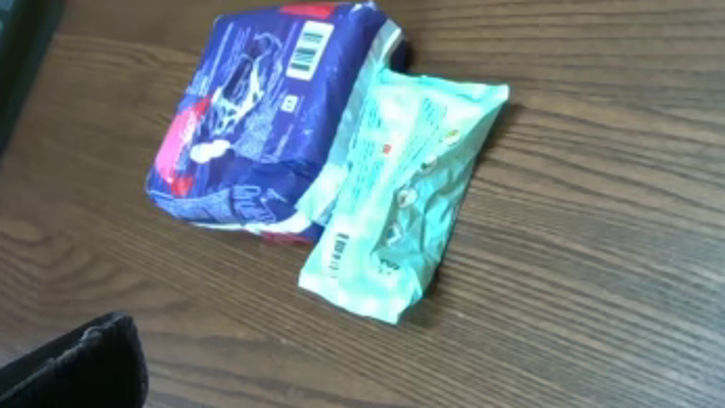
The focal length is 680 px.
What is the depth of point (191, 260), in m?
0.430
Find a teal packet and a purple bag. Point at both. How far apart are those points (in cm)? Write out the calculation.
Teal packet: at (427, 116), depth ≈ 33.8 cm
Purple bag: at (247, 172), depth ≈ 34.6 cm
Offset in the image plane ≈ 9.7 cm
Depth offset = 34.6 - 33.8 = 0.8 cm
Straight-line distance = √(offset in the image plane² + depth offset²) = √(9.7² + 0.8²) = 9.7 cm
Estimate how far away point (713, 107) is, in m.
0.303
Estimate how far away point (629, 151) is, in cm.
31.5
